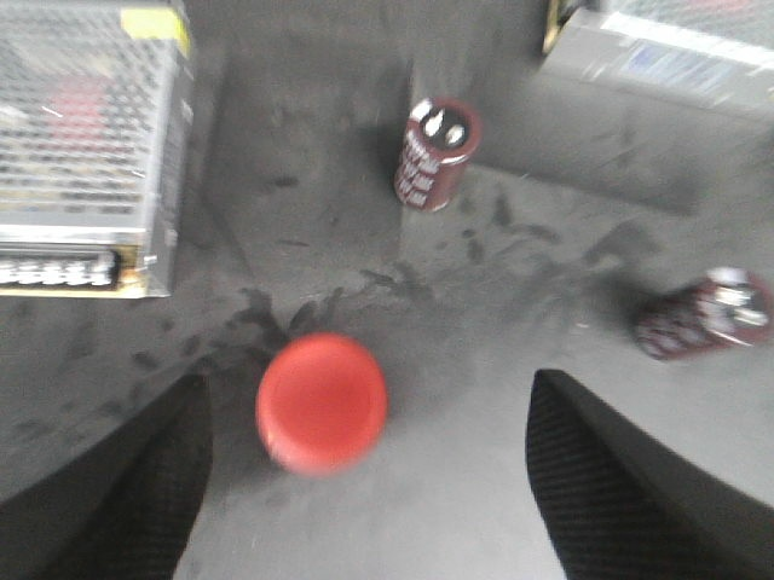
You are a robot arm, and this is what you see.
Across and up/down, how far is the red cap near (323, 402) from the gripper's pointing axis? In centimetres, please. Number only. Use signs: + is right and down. (-1.5, 3.4)
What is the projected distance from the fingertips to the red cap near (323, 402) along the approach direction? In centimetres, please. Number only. 5.2
